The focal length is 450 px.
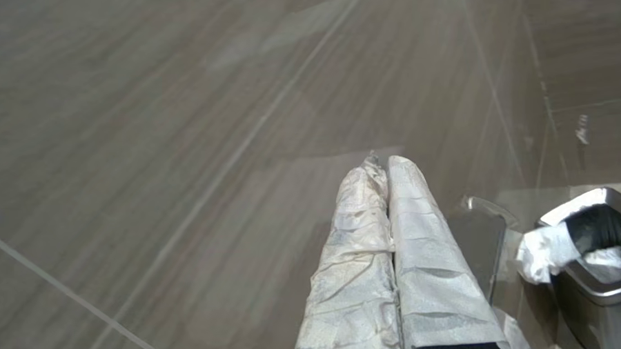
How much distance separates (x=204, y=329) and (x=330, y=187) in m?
0.147

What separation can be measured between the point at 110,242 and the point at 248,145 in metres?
0.105

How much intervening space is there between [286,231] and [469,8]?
52.2 cm

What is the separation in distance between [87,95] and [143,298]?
9.9 centimetres

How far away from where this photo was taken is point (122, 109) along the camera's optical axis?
0.224 metres

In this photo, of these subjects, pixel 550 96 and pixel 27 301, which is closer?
pixel 27 301

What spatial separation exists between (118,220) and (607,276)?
2.690 ft

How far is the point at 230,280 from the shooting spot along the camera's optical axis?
26.4 centimetres

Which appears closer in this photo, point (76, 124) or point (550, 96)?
point (76, 124)

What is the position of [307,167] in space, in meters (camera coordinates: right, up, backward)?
(-0.002, 0.004, -0.331)

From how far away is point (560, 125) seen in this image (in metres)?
1.136

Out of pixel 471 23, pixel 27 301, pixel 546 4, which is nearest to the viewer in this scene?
pixel 27 301

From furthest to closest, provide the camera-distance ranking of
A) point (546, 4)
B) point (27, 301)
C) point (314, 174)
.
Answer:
point (546, 4), point (314, 174), point (27, 301)

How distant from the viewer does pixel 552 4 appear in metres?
0.930

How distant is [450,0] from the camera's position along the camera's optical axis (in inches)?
23.77

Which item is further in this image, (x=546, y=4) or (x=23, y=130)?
(x=546, y=4)

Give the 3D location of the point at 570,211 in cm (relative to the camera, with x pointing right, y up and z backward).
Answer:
(50.5, -7.1, -83.7)

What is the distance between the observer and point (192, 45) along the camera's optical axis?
26.1cm

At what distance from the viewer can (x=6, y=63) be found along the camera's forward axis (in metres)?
0.188

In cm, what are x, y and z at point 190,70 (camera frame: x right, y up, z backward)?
(-6.7, 5.7, -25.7)

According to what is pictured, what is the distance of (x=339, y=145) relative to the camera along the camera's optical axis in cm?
36.6

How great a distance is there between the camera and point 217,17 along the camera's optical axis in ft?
0.908

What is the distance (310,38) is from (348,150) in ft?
0.307
